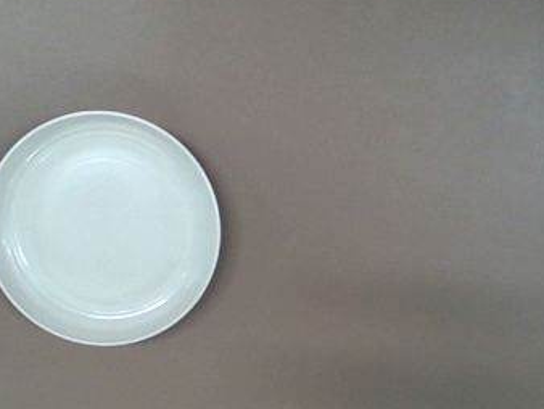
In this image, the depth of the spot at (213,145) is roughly 52.9 cm.
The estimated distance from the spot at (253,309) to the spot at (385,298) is 11.7 cm.
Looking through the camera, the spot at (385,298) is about 55.7 cm away.
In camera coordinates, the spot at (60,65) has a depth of 51.1 cm.
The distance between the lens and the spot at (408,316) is 56.1 cm.
